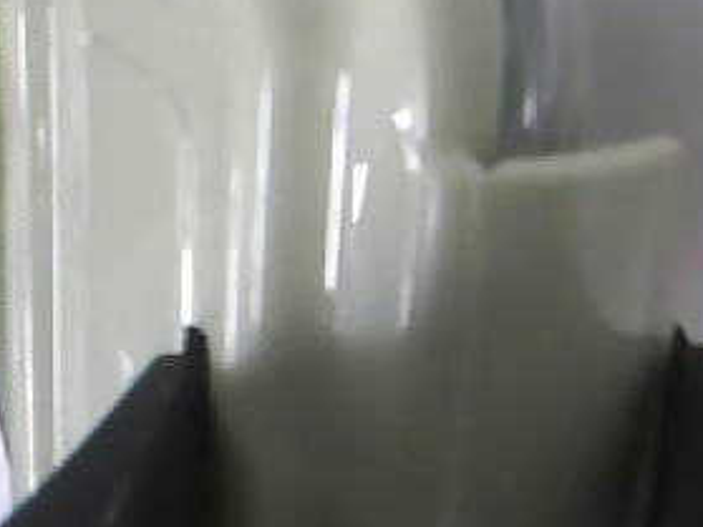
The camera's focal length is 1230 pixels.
Question: What depth does the camera see the surface at 338,240 at, in centimeters? Number only.
Answer: 8.9

Question: What is the depth value of the surface at 318,465, in centimeters? Number only.
Answer: 9.5

Question: Could you estimate how far the surface at 422,525 is from the camera, in centimeters? Number only.
Answer: 9.3

